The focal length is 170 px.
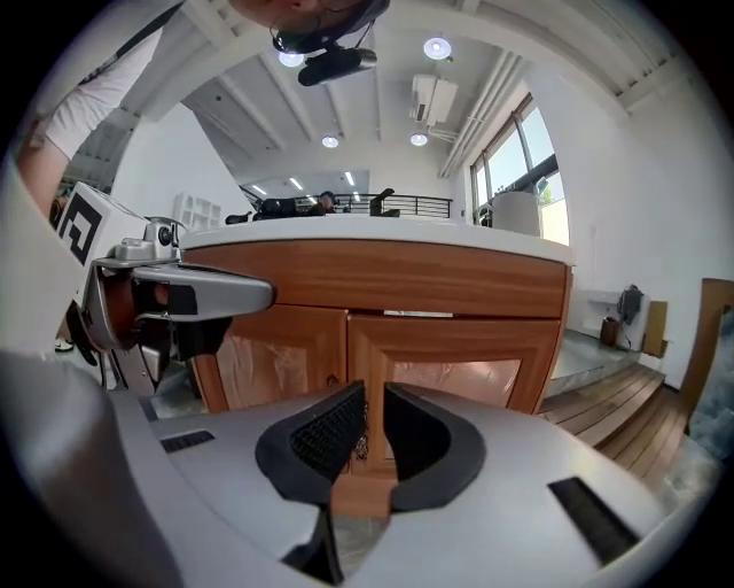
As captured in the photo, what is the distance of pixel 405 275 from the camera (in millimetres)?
198

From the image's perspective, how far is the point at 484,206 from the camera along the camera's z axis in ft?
14.587

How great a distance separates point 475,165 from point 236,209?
25.369ft

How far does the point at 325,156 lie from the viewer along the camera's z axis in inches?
249.52

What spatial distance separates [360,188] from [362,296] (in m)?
8.368

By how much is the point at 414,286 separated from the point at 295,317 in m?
0.155

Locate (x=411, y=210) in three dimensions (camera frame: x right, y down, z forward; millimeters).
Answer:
(1621, -3394, 6490)

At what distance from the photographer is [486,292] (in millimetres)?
191

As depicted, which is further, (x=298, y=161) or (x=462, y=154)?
(x=298, y=161)

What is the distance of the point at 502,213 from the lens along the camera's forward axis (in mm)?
251

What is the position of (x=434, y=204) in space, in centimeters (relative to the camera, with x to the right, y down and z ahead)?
(257.2, -366.2, 636.7)

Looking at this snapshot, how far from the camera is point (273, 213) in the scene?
1.531 meters

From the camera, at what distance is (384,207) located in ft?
21.562

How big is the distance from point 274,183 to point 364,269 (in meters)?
10.307

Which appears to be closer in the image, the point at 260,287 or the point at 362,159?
the point at 260,287

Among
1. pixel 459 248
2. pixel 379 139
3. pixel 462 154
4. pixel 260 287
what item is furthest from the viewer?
pixel 379 139

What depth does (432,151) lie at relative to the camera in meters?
5.888
